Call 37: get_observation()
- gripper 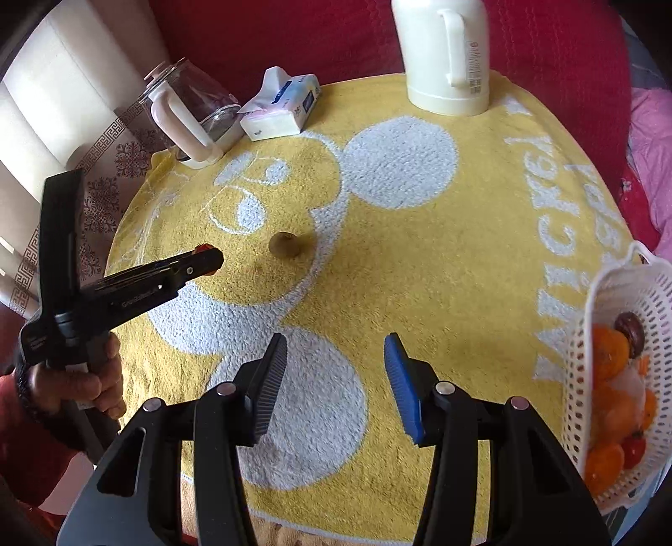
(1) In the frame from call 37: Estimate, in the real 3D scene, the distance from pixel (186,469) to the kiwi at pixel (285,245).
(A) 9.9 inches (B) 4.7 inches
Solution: (A) 9.9 inches
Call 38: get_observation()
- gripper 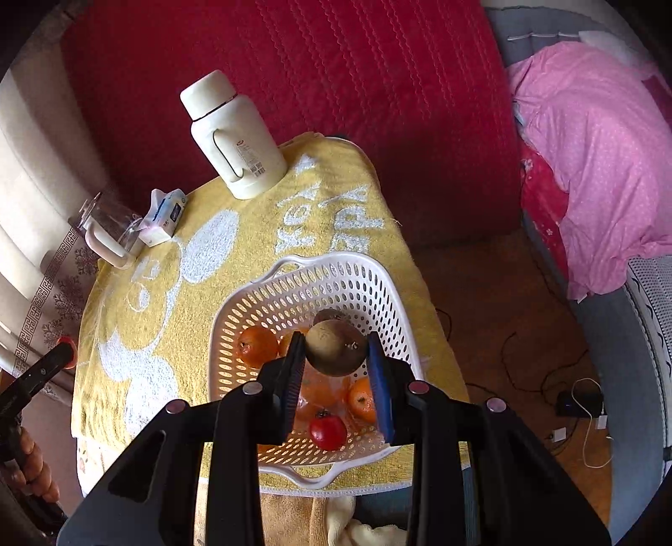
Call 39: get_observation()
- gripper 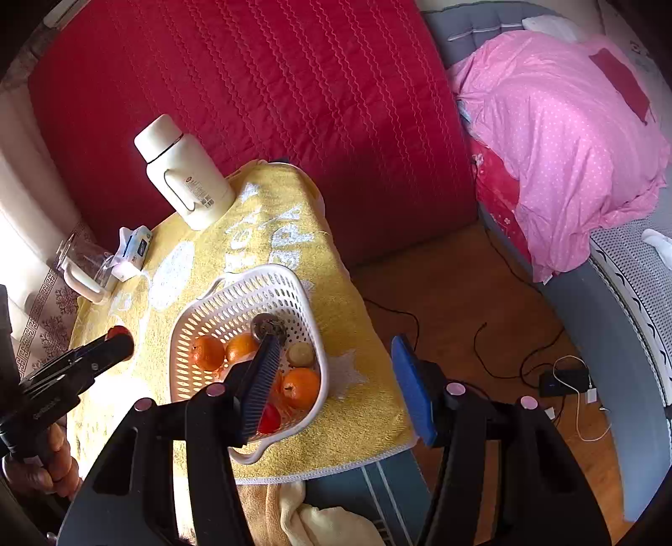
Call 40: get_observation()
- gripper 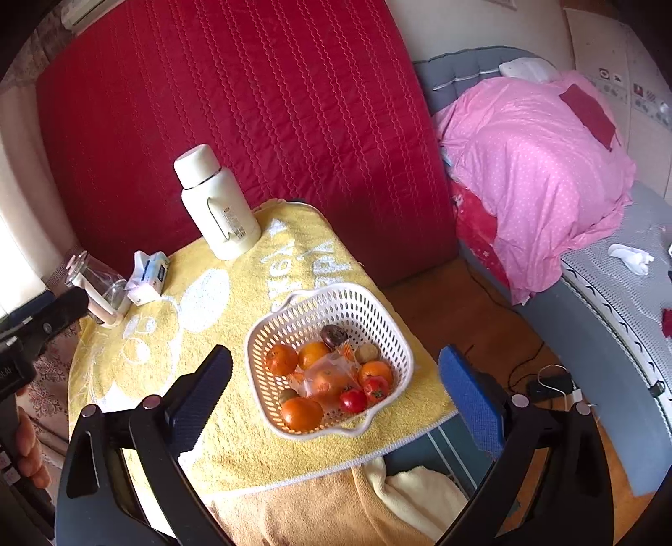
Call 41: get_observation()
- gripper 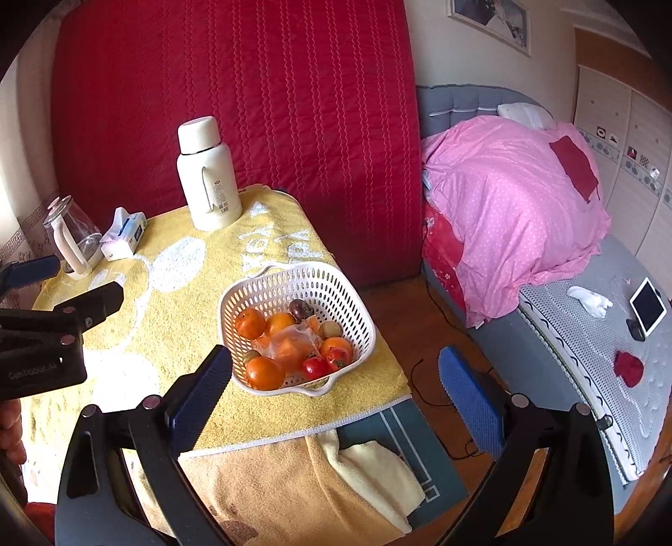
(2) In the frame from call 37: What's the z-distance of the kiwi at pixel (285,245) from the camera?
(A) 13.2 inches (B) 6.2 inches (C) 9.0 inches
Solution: (C) 9.0 inches
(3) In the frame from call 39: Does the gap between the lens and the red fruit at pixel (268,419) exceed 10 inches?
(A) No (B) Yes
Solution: (A) No
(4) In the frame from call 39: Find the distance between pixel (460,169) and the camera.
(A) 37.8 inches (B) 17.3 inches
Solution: (A) 37.8 inches
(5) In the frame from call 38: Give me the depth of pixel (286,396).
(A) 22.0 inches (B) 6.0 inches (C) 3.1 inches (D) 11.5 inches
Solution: (C) 3.1 inches
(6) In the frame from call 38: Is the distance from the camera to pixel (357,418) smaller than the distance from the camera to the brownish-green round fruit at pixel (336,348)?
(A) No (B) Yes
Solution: (A) No
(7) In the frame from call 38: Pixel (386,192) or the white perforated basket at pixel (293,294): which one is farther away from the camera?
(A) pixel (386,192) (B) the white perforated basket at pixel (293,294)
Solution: (A) pixel (386,192)
